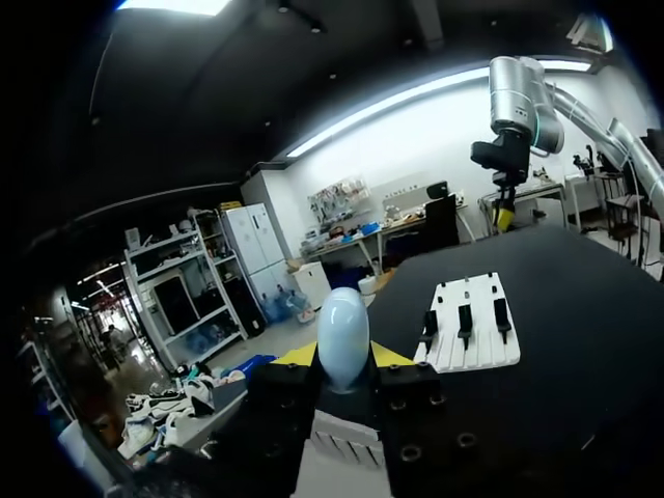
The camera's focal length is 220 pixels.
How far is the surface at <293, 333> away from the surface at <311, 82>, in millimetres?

3590 millimetres

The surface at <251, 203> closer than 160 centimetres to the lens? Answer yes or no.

no

